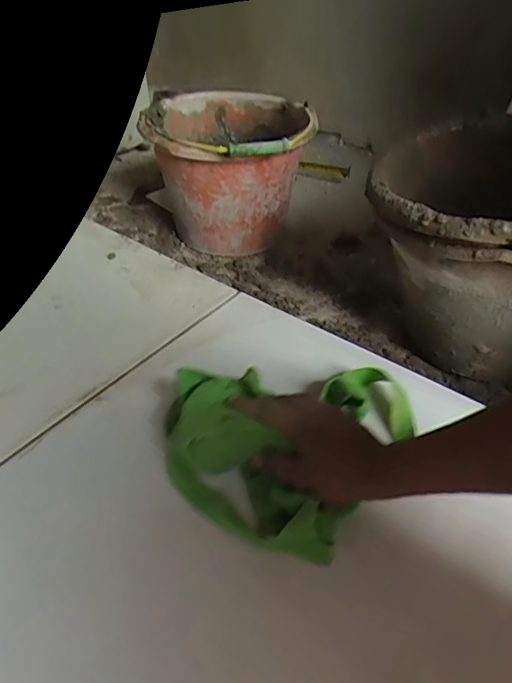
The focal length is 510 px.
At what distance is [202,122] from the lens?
0.94 metres

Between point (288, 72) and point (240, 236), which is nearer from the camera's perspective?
point (240, 236)

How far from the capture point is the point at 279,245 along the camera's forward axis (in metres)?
0.89

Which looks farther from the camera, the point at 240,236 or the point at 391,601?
the point at 240,236

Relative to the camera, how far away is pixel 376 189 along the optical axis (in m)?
0.53

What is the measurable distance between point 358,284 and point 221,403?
1.299 ft

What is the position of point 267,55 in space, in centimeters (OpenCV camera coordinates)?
(3.0, -72.3, 130.1)

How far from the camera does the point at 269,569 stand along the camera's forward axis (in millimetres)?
428

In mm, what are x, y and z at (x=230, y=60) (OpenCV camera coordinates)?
(-70, -755, 1383)

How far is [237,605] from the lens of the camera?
1.368 ft

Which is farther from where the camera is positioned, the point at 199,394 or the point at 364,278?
the point at 364,278

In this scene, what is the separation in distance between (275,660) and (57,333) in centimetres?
44.5

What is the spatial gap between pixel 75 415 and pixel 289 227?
1.923 ft

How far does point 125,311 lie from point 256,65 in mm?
979

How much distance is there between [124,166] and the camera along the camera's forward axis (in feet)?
3.88

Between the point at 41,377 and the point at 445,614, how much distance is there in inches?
18.70

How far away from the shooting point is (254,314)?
2.190ft

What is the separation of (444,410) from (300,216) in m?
0.55

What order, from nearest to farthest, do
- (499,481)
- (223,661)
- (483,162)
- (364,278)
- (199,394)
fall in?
(499,481)
(223,661)
(199,394)
(483,162)
(364,278)

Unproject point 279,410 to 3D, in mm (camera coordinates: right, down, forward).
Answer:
(21, 62, 463)

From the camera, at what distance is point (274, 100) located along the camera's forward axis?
2.965ft

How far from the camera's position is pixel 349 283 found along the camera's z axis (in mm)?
810

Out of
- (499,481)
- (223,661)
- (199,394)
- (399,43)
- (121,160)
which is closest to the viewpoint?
(499,481)
